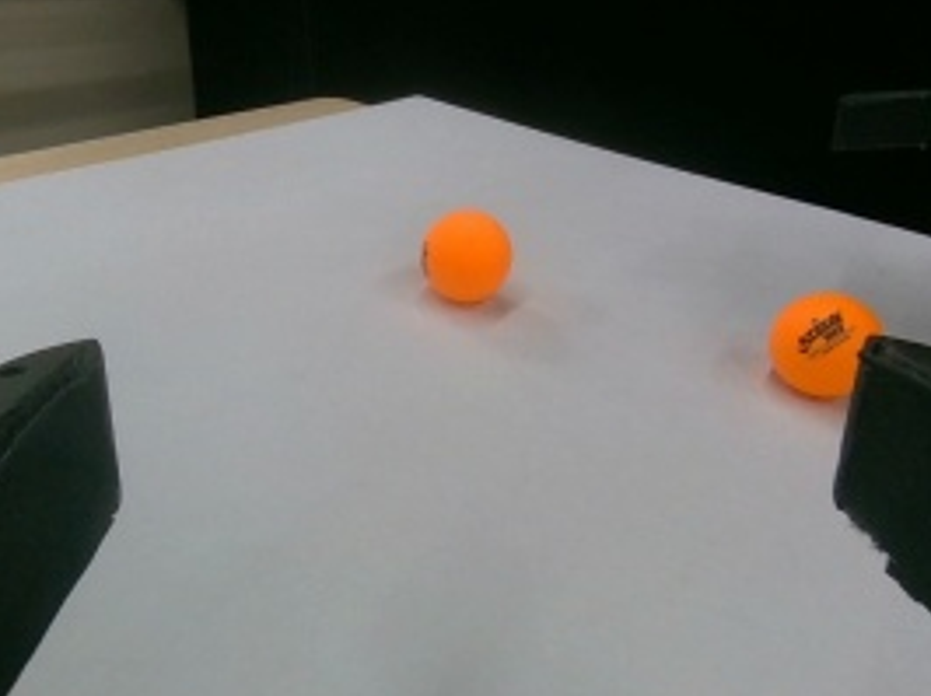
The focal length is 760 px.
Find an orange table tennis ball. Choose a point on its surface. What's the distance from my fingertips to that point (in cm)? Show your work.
Where the fingertips would meet: at (464, 369), depth ≈ 11.4 cm
Orange table tennis ball: at (824, 327), depth ≈ 27.7 cm
Forward = object depth - fingertip depth = 27.7 - 11.4 = 16.3 cm
Right of the fingertips ≈ 14.6 cm
Down from the fingertips ≈ -0.4 cm
Straight-line distance = √(forward² + right² + down²) = √(16.3² + 14.6² + (-0.4)²) = 21.9 cm
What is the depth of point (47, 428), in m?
0.07
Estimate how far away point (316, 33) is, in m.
1.42
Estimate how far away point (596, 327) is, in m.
0.33
